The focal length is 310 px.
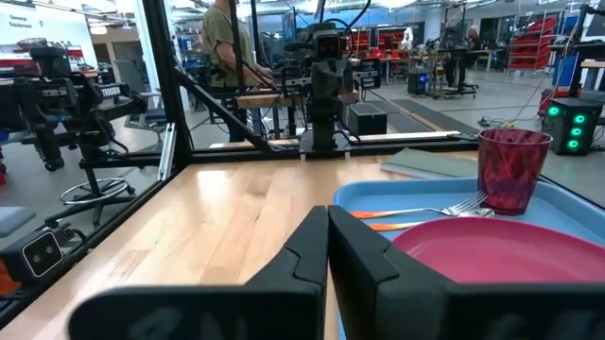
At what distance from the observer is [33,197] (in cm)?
245.3

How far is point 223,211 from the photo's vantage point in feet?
1.703

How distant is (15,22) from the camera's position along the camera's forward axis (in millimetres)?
3418

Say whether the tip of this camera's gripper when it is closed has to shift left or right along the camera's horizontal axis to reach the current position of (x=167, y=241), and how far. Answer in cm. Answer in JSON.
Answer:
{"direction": "left", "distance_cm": 20.4}

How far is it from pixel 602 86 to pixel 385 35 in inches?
110.94

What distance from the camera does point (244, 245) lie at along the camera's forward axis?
16.54 inches

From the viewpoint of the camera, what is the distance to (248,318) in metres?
0.034

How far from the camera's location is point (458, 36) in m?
4.822

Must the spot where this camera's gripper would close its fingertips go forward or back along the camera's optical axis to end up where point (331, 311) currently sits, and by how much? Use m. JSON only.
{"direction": "forward", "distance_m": 0.190}

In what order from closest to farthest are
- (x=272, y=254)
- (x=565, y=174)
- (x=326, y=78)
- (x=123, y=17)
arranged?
(x=272, y=254) → (x=326, y=78) → (x=565, y=174) → (x=123, y=17)

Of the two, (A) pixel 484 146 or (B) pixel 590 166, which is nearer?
(A) pixel 484 146

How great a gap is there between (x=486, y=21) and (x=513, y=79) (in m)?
1.226

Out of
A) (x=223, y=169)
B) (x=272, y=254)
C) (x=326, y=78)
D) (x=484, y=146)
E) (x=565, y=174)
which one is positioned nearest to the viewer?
(x=272, y=254)

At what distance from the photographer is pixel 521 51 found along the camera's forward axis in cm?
463.0

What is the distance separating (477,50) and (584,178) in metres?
2.992

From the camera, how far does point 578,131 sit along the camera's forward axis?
2871 millimetres

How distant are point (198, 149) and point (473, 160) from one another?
660 millimetres

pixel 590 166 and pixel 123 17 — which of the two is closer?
pixel 590 166

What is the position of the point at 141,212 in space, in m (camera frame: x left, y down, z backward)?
(0.280, 0.077, -0.531)

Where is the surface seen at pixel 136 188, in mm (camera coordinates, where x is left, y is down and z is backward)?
(1364, 160, -2512)

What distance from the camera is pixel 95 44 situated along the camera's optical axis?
4.220m

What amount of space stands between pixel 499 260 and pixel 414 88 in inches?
204.12

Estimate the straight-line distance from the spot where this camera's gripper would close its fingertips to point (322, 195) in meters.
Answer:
0.441

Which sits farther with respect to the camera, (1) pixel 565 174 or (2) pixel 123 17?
(2) pixel 123 17

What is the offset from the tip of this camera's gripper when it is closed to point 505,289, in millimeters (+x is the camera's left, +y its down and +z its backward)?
(-13, -5, 74)

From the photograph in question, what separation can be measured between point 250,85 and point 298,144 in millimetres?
1386

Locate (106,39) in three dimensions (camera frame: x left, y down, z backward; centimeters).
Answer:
(275.7, -183.2, -427.1)
